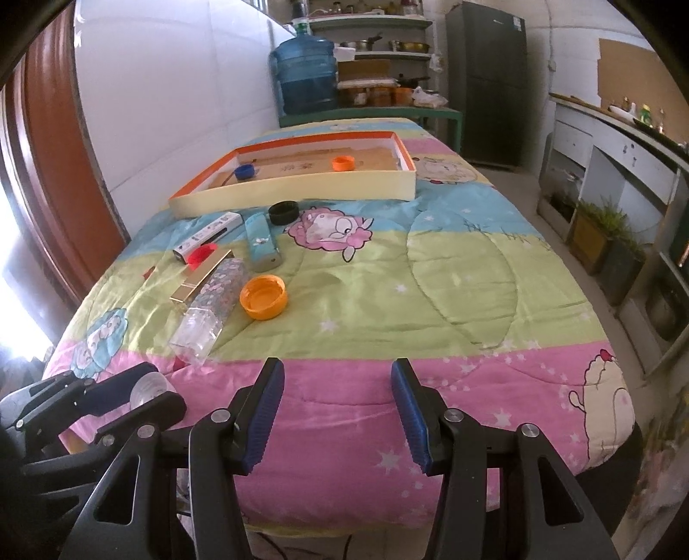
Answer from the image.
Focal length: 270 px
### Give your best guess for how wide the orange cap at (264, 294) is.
Approximately 1.2 inches.

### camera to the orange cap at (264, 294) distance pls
6.7 inches from the camera.

